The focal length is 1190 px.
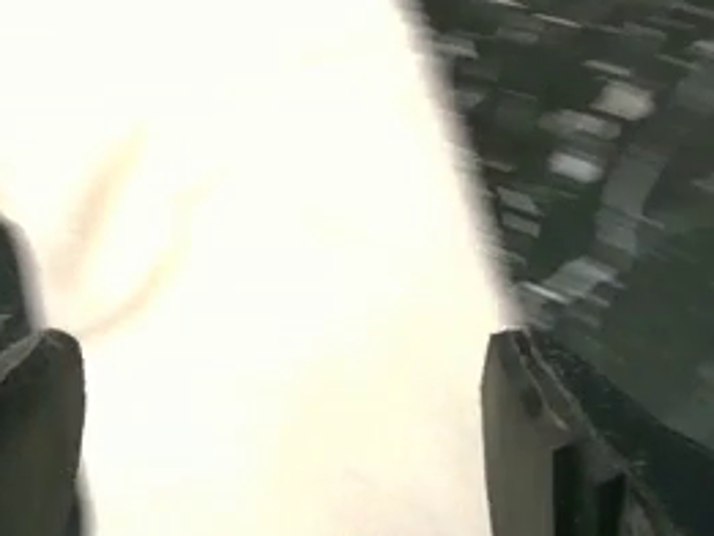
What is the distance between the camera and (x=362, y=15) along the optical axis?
359mm

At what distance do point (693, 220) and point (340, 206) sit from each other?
0.105 meters

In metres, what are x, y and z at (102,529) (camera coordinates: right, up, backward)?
(-0.083, -0.084, -0.388)

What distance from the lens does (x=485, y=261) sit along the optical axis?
338mm

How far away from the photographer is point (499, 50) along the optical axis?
13.53 inches

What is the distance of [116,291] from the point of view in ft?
1.288

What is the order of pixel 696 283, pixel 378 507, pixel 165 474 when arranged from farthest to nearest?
pixel 165 474
pixel 378 507
pixel 696 283

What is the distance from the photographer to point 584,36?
0.333m

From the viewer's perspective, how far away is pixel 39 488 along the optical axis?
125 mm

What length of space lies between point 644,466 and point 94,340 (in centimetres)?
32.0

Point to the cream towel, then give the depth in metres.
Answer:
(250,206), 0.375 metres

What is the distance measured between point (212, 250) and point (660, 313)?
14.3 cm

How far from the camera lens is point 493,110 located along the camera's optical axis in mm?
343

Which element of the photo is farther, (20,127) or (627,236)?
(20,127)

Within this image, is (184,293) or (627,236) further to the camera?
(184,293)

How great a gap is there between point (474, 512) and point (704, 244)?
3.81 inches

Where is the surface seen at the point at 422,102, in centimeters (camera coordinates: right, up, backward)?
(1.9, 4.9, -35.2)

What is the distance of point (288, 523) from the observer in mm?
359
